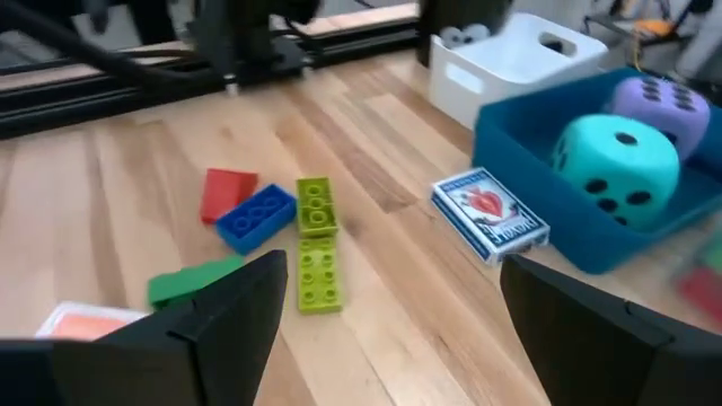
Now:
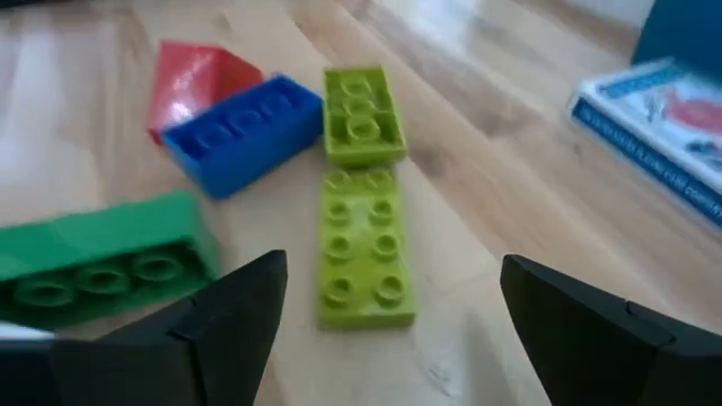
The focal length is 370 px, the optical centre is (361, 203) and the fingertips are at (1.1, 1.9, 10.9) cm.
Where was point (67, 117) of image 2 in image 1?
[143, 206]
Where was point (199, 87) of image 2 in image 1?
[230, 195]
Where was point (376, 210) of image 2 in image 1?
[324, 259]
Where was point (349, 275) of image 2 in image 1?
[312, 290]
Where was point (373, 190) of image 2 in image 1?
[323, 248]
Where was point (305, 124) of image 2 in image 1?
[287, 212]
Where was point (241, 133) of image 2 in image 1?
[255, 220]
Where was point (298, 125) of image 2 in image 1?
[283, 213]
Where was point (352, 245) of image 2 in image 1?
[313, 276]
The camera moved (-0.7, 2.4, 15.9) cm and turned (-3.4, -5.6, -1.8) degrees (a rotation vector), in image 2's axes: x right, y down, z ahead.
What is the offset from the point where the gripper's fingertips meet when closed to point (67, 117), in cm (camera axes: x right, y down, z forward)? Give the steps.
Same point in image 1: (143, 206)
Lens distortion: small
Without the rotation = (143, 206) rotated by (3.4, 5.6, 1.8) degrees = (189, 178)
Parallax in x = 189 - 67 = 122 px
Pixels from centre = 189 - 361 = -172 px
Depth = (focal length * move right - pixels from centre * move ahead) / parallax = (370 * (-0.7) - (-172) * 15.9) / 122 = (-259 - (-2734.8)) / 122 = 2475.8 / 122 = 20.3 cm
Right of the camera ~ -16.4 cm
Down from the camera ~ -4.8 cm
From the fingertips = (right, down, depth) - fingertips = (-16.4, -4.8, 20.3) - (1.1, 1.9, 10.9) = (-17.5, -6.7, 9.4) cm
Between the fingers? no
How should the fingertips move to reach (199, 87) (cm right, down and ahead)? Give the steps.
Same point in image 1: (230, 195)
Lens distortion: small
Without the rotation = (230, 195) rotated by (3.4, 5.6, 1.8) degrees = (270, 170)
Parallax in y = 170 - 87 = 83 px
Pixels from centre = 170 - 203 = -33 px
Depth = (focal length * move down - pixels from centre * move ahead) / parallax = (370 * 2.4 - (-33) * 15.9) / 83 = (888 - (-524.7)) / 83 = 1412.7 / 83 = 17.0 cm
Right of the camera = (x - centre x) * depth / focal length = (199 - 361) * 17.0 / 370 = -7.4 cm
Down from the camera = (y - centre y) * depth / focal length = (87 - 203) * 17.0 / 370 = -5.3 cm
From the fingertips = (right, down, depth) - fingertips = (-7.4, -5.3, 17.0) - (1.1, 1.9, 10.9) = (-8.5, -7.2, 6.1) cm
Between the fingers? no
